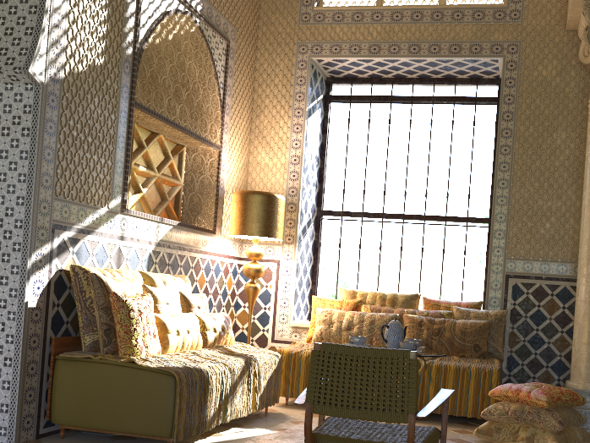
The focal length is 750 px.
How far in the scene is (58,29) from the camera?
696 cm

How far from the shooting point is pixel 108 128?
777 cm

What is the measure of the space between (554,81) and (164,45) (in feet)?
17.3

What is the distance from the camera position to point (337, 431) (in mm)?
4514

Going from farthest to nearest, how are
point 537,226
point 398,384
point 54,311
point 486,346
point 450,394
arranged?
point 537,226 → point 486,346 → point 54,311 → point 450,394 → point 398,384

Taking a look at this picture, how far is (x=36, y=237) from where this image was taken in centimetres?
671

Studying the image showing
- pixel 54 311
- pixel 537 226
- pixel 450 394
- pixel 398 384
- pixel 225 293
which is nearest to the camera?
pixel 398 384

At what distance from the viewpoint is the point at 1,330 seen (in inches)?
259

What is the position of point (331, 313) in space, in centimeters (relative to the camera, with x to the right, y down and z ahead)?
(50, 125, 1014)

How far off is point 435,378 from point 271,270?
3.24 metres

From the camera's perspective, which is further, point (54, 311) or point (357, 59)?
point (357, 59)

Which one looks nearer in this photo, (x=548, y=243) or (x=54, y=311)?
(x=54, y=311)

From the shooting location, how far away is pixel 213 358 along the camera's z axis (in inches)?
297

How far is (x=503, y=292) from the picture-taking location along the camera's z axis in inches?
401

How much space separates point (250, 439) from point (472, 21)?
6736 mm

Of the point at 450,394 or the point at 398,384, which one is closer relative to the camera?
the point at 398,384

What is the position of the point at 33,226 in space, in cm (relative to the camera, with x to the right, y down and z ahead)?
(-223, 5, 661)

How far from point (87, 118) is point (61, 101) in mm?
413

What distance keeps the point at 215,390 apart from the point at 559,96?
6.34m

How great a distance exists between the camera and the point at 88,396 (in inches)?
263

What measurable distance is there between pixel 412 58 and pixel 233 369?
18.5ft

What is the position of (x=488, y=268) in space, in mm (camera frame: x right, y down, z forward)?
(2706, 650, 10271)

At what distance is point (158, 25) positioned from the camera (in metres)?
8.68
